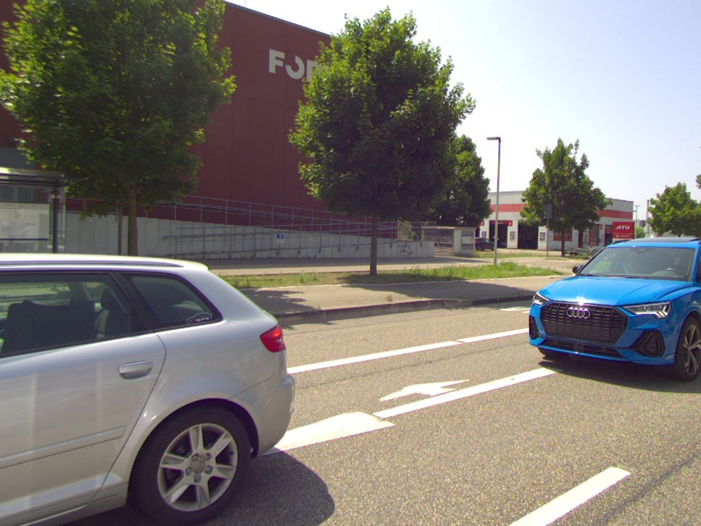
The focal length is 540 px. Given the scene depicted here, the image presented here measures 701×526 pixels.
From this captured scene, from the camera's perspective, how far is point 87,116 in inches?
431

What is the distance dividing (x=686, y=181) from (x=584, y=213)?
24.2 metres

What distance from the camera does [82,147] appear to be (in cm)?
1109

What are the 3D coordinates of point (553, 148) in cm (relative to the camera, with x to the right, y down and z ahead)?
(1550, -839, 3995)

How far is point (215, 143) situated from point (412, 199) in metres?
13.7

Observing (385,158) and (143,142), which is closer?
(143,142)

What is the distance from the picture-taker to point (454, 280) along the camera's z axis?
57.3 ft

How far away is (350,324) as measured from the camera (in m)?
10.1

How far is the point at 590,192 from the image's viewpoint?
39013mm

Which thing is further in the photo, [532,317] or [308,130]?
[308,130]

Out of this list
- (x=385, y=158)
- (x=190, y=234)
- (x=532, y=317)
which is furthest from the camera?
(x=190, y=234)

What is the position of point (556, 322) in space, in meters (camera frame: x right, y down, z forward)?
(2.45, 0.68, 6.27)

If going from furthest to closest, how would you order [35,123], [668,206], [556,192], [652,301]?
[668,206] > [556,192] > [35,123] > [652,301]

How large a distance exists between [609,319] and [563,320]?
516 millimetres

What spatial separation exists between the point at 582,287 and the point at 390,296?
6.21 meters

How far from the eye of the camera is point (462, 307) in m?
12.8

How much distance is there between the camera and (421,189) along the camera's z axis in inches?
640

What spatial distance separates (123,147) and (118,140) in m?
0.57

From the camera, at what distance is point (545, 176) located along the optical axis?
39.1 meters

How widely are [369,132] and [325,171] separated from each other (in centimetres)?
355

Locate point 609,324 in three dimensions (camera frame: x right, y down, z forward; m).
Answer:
(2.91, 0.66, 5.92)

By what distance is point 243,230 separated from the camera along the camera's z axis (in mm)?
25621

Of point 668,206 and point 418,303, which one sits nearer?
point 418,303
